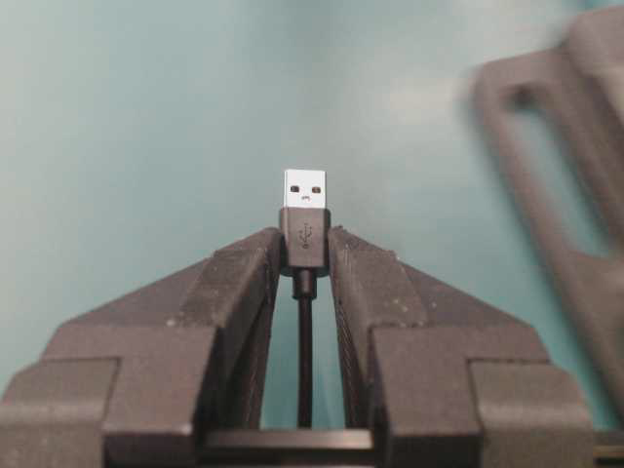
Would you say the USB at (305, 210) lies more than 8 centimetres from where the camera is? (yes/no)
yes
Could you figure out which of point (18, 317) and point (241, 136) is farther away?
My answer is point (241, 136).
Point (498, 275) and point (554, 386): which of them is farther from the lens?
Point (498, 275) is farther.
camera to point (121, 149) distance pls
Approximately 21.9 centimetres.
